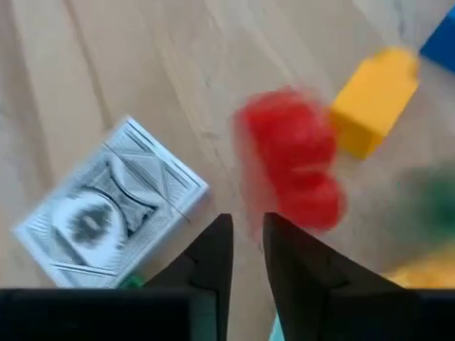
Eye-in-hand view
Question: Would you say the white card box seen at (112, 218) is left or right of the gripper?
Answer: left

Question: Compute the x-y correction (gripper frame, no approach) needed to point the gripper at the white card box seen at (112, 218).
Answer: left by 66 millimetres, down by 24 millimetres

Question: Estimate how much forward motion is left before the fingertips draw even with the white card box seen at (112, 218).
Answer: 47 millimetres

